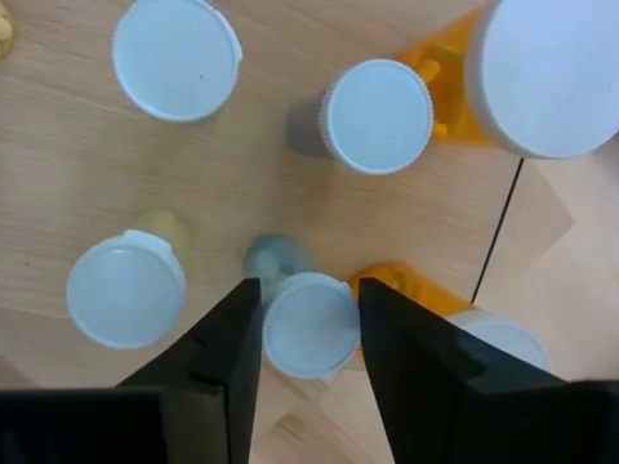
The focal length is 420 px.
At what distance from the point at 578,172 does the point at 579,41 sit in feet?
0.535

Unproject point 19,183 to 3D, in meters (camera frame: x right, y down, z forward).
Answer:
(-0.101, -0.017, 0.138)

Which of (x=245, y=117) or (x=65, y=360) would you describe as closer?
(x=245, y=117)

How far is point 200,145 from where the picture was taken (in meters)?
0.149

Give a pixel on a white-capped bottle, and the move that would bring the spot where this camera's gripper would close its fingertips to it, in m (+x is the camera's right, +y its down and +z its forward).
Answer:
[310, 326], offset (-0.002, 0.006, -0.006)

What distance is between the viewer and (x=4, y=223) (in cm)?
13.9

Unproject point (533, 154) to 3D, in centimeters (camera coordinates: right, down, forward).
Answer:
(5.4, -1.9, 10.4)

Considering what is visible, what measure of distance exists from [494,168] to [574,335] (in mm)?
144

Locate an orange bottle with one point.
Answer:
(399,286)

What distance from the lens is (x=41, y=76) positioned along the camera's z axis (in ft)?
0.435

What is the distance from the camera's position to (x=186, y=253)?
154mm

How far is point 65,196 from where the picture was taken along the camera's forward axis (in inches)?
5.58

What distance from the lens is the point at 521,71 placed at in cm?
9.8

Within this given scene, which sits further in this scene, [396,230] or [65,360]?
[65,360]

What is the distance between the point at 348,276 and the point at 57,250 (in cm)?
11.1

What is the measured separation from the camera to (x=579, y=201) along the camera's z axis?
0.793ft

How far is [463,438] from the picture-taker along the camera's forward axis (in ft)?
0.205

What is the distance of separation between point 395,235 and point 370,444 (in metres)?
0.139

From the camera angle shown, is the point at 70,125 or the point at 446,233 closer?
the point at 70,125
